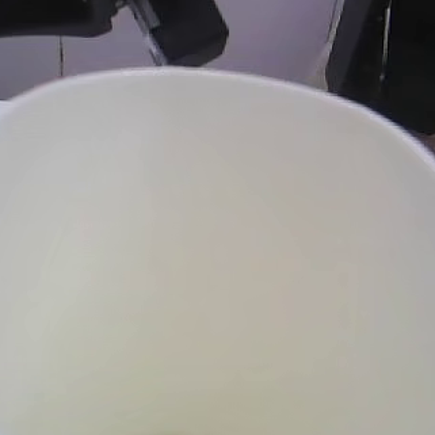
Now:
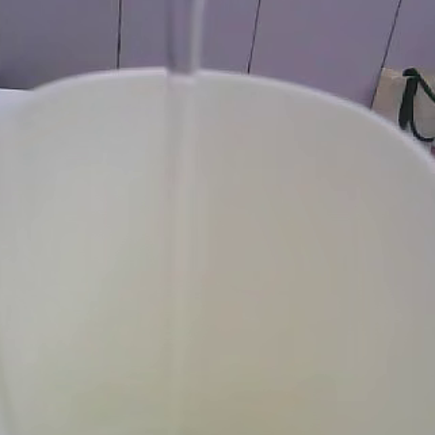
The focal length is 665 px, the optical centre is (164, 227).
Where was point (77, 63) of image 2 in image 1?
[21, 71]
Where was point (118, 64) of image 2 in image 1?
[62, 72]
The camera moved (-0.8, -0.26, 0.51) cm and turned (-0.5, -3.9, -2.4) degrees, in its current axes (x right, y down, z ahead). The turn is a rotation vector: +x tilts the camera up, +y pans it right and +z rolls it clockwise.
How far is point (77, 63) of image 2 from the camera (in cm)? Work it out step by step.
Same point in image 1: (21, 71)
Lens distortion: small
Corrected for the turn = (21, 71) rotated by (0.5, 3.9, 2.4) degrees = (74, 62)
Disparity in x = 74 − 77 = -3 px, too small to triangulate
Estimated depth ≈ 168.6 cm
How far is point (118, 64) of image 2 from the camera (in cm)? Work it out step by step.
Same point in image 1: (62, 72)
Lens distortion: small
Corrected for the turn = (62, 72) rotated by (0.5, 3.9, 2.4) degrees = (114, 64)
Disparity in x = 114 − 118 = -4 px, too small to triangulate
Estimated depth ≈ 168.7 cm
